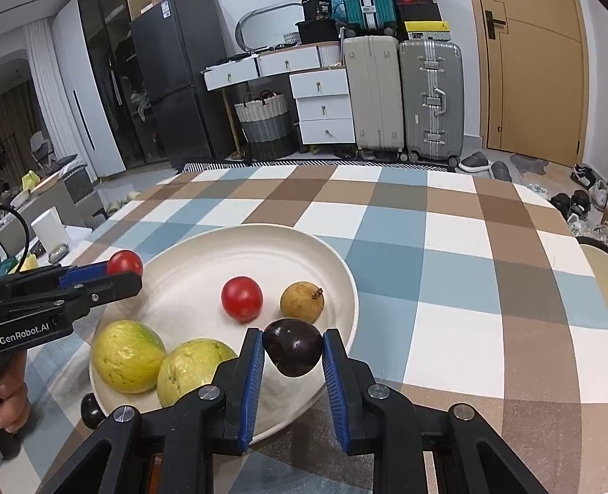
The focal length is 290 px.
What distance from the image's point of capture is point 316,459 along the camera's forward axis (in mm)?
122

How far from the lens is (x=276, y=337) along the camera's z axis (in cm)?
11.8

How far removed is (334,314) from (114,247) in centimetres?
35.0

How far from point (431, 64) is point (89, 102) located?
334.2cm

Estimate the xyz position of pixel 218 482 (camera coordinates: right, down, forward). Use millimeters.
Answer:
(-47, 132, 113)

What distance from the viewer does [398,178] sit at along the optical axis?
376mm

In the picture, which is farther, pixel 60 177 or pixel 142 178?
pixel 142 178

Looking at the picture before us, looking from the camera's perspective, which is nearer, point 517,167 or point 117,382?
point 117,382

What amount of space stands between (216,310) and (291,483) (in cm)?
15.0

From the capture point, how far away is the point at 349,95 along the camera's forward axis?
1561mm

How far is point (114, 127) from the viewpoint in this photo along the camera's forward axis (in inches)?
93.85

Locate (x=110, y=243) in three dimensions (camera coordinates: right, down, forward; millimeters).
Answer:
(-304, -11, 373)

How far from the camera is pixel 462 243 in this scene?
0.815 feet

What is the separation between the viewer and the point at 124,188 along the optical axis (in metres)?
2.384

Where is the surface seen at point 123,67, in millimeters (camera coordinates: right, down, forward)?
(-1696, -1786, 1915)

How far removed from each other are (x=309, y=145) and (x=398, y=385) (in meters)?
1.971

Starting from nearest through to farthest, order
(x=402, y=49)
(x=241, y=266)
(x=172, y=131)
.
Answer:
1. (x=241, y=266)
2. (x=402, y=49)
3. (x=172, y=131)

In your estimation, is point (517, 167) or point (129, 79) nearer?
point (517, 167)

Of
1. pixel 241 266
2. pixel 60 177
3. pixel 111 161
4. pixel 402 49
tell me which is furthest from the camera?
pixel 111 161

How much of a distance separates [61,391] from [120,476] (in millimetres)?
236

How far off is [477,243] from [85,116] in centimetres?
380.5

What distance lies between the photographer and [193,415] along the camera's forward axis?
0.063 m

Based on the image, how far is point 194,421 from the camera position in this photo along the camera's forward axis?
0.060 m
